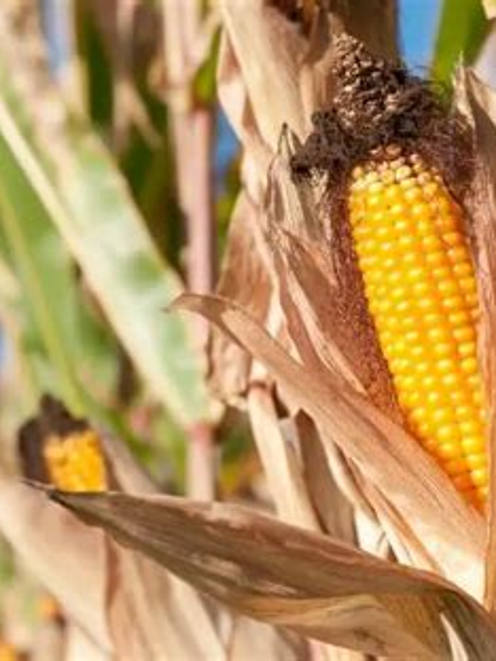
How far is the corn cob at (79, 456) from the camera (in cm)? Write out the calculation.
Edge pixels: (44, 460), (105, 460)
Actual size ≈ 3.2 cm
Apparent size = 105 - 44 = 61 px
Focal length ≈ 2400 px
Depth = focal length × actual size / apparent size = 2400 × 3.2 / 61 = 125.9 cm
